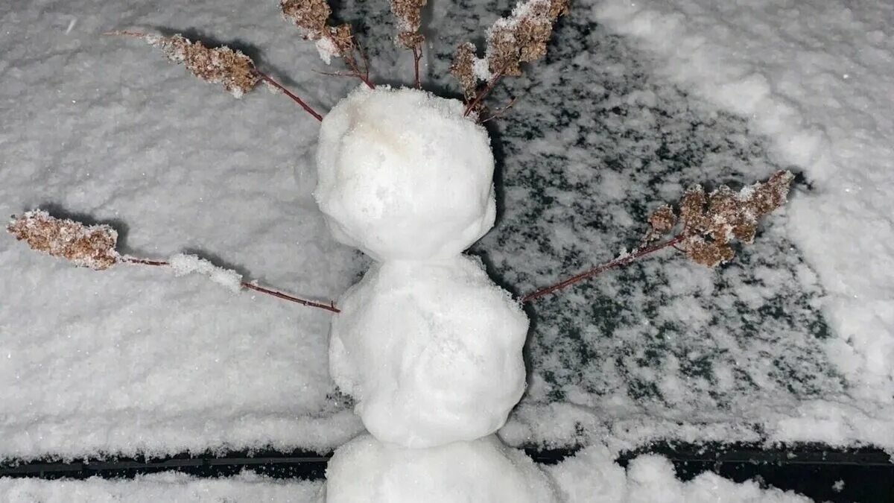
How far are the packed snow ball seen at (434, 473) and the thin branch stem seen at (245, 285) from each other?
193 millimeters.
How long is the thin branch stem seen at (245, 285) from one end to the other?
173 millimeters.
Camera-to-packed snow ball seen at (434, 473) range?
701 millimeters.
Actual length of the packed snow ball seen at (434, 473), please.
157 millimeters.
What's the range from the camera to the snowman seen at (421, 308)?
695 millimeters.
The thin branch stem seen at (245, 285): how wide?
4 millimeters.
